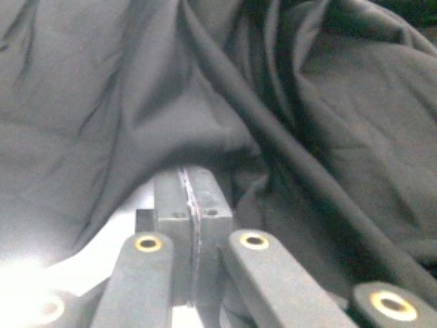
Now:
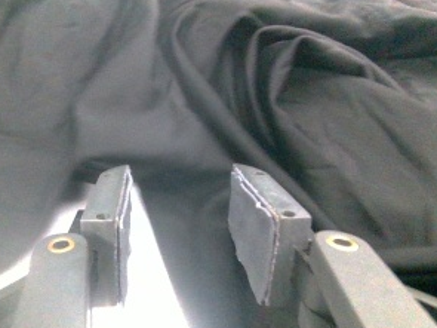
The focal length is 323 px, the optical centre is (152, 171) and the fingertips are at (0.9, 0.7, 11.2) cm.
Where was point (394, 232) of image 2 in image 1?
[430, 220]
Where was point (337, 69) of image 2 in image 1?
[371, 34]
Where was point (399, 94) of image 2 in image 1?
out of view
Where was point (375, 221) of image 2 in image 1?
[409, 208]
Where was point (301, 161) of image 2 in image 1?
[327, 139]
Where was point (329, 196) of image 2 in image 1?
[359, 180]
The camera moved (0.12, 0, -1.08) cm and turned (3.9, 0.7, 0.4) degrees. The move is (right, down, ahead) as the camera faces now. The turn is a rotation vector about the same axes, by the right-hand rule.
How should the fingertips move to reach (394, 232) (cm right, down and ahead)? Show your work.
Match in image 1: (430, 220)
Lens distortion: small
With the camera's turn undone = (430, 220) rotated by (-3.9, -0.7, -0.4) degrees = (427, 240)
Disparity in x = 427 - 394 = 33 px
Pixels from centre = 427 - 152 = 275 px
Depth = (focal length * move right - pixels from centre * move ahead) / disparity = (323 * 0.12 - 275 * (-1.08)) / 33 = (38.76 - (-297)) / 33 = 335.76 / 33 = 10.2 cm
Right of the camera = (x - centre x) * depth / focal length = (394 - 152) * 10.2 / 323 = 7.6 cm
Down from the camera = (y - centre y) * depth / focal length = (232 - 171) * 10.2 / 323 = 1.9 cm
From the fingertips = (right, down, depth) - fingertips = (7.6, 1.9, 10.2) - (0.9, 0.7, 11.2) = (6.7, 1.2, -1.0) cm
Would closing now pinch that exact spot? no
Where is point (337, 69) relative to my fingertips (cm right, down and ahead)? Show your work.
Match in image 1: (371, 34)
Lens distortion: small
With the camera's turn undone = (371, 34) rotated by (-3.9, -0.7, -0.4) degrees = (359, 59)
Disparity in x = 359 - 337 = 22 px
Pixels from centre = 359 - 152 = 207 px
Depth = (focal length * move right - pixels from centre * move ahead) / disparity = (323 * 0.12 - 207 * (-1.08)) / 22 = (38.76 - (-223.56)) / 22 = 262.32 / 22 = 11.9 cm
Right of the camera = (x - centre x) * depth / focal length = (337 - 152) * 11.9 / 323 = 6.8 cm
Down from the camera = (y - centre y) * depth / focal length = (69 - 171) * 11.9 / 323 = -3.8 cm
From the fingertips = (right, down, depth) - fingertips = (6.8, -3.8, 11.9) - (0.9, 0.7, 11.2) = (5.9, -4.5, 0.7) cm
Would closing now pinch that exact spot? no
